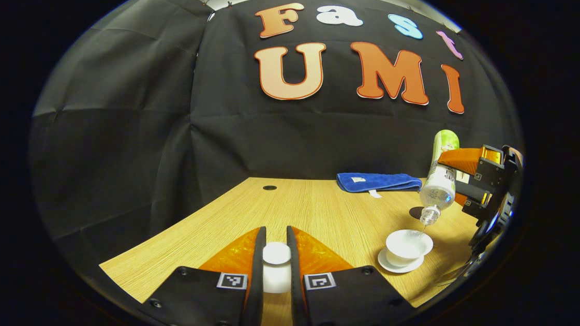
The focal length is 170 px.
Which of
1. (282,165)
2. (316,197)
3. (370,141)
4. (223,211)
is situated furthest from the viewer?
(282,165)

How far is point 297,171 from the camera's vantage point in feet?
2.580

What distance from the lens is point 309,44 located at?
1.924 ft

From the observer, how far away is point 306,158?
0.761m

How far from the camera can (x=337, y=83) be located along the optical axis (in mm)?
629

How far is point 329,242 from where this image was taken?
30.6cm

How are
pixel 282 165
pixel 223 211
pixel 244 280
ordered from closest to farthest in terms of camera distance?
pixel 244 280 < pixel 223 211 < pixel 282 165

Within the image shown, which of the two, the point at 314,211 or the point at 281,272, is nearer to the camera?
the point at 281,272

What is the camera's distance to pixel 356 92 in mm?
626

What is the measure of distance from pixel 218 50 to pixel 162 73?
341mm

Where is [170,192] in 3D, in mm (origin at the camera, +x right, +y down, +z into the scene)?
(-506, 147, 567)

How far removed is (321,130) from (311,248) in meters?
0.654

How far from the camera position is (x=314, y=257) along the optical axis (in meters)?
0.098

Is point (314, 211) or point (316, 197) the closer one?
point (314, 211)

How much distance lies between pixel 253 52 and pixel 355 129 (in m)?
0.652

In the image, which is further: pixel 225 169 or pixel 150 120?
pixel 225 169

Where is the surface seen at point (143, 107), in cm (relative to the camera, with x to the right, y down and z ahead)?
(-51.8, -22.7, 38.2)

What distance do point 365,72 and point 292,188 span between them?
2.202ft

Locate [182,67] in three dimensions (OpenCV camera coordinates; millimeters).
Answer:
(-482, -505, 522)

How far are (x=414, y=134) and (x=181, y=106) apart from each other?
3.550 ft

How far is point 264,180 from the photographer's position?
784 mm

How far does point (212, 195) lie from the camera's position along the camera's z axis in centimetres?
82.3

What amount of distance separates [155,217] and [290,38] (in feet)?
3.594
